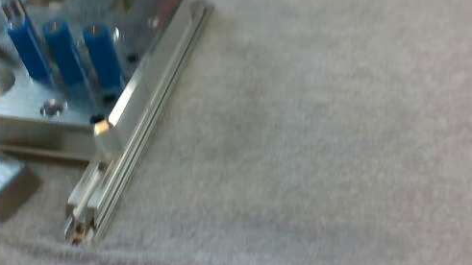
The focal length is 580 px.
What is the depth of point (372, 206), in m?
0.389
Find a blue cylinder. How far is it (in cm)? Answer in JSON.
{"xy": [56, 34], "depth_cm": 40.7}
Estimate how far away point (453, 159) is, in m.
0.406
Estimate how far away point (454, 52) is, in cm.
48.0
